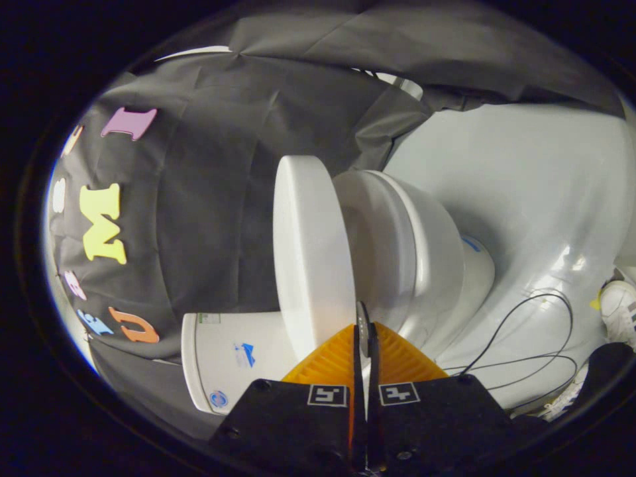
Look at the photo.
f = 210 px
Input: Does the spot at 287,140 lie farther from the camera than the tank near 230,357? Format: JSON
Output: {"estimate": true}
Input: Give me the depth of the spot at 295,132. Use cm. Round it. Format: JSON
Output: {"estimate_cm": 81}
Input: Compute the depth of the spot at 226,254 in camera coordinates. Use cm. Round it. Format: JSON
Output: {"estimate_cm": 93}
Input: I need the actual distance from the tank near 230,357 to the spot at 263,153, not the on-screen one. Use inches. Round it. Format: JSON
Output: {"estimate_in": 33}
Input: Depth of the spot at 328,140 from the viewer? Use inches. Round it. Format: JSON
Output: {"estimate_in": 34}
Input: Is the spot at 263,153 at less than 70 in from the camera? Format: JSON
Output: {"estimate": true}
